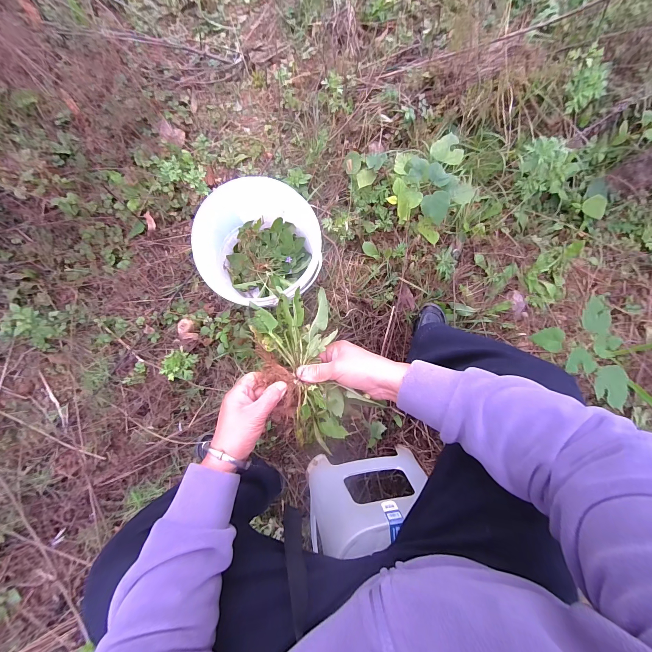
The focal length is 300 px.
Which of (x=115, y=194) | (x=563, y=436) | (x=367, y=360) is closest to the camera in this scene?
(x=563, y=436)

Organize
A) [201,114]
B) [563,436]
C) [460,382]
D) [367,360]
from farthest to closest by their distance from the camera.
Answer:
[201,114]
[367,360]
[460,382]
[563,436]

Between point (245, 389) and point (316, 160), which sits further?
point (316, 160)

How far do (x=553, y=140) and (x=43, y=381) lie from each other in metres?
1.41

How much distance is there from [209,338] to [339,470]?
0.48 m

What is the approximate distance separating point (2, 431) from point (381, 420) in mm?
1044

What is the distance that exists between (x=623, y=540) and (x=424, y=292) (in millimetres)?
643

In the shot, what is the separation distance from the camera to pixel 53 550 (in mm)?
743

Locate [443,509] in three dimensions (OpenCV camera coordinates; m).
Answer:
(0.161, 0.252, 0.408)

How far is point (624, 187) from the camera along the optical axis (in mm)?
809

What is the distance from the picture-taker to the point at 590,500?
22.8 centimetres

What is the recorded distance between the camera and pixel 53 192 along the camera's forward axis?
0.78 meters

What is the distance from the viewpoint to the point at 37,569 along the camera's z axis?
78.1 cm

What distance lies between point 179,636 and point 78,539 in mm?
763

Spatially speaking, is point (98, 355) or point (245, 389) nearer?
point (245, 389)

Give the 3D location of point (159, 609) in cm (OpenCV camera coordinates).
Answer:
(-15.8, 27.0, 28.3)

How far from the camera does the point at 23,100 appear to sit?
927 millimetres

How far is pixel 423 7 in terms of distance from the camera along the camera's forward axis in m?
0.97

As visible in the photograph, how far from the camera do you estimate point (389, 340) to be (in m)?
0.77

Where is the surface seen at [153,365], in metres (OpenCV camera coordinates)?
(-0.500, 0.116, 0.864)

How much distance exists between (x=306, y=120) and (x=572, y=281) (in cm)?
93.5

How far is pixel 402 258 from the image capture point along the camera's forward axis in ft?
2.68

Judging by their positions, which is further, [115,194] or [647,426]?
[115,194]
